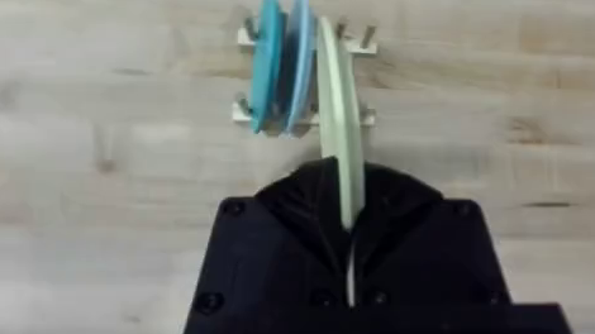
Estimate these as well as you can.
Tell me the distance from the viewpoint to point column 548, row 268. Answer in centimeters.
42.1cm
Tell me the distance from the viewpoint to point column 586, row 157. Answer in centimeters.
42.7cm
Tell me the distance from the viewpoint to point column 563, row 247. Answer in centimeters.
42.2cm
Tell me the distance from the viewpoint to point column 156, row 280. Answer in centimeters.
41.9cm
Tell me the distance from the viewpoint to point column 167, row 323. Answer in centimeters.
41.7cm
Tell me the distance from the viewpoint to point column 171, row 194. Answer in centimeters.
42.2cm
